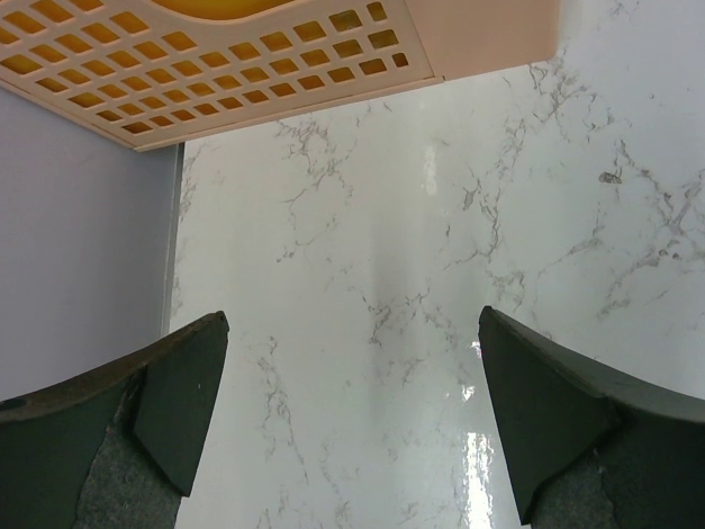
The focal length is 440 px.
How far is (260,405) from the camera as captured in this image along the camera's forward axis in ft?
0.932

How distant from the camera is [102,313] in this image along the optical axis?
1.091ft

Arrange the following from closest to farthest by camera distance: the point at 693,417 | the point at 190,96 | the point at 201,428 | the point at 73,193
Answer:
the point at 693,417 → the point at 201,428 → the point at 190,96 → the point at 73,193

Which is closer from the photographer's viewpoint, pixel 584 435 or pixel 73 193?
pixel 584 435

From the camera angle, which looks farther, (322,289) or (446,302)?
(322,289)

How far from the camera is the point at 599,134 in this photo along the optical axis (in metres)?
0.233

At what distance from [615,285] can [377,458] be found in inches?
6.22

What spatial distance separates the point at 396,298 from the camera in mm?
261

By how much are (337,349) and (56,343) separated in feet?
0.645

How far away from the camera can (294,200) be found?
0.300 m

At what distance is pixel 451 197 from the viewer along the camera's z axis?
25.9 cm

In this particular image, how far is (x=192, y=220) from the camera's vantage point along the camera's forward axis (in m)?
0.332

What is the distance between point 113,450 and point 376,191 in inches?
8.70

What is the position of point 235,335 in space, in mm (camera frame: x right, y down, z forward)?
(-80, 49, 300)

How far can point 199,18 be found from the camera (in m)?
0.224

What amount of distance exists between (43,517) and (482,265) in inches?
8.61

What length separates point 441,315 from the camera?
250mm

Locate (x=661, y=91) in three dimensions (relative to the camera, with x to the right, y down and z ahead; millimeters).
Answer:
(160, -89, 225)

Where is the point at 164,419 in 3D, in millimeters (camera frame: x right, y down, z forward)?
(-43, 36, 101)

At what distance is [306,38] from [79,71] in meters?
0.142

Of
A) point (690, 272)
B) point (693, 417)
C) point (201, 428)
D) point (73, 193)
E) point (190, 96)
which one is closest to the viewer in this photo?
point (693, 417)

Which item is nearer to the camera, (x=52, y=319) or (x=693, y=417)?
(x=693, y=417)

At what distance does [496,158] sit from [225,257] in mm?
192
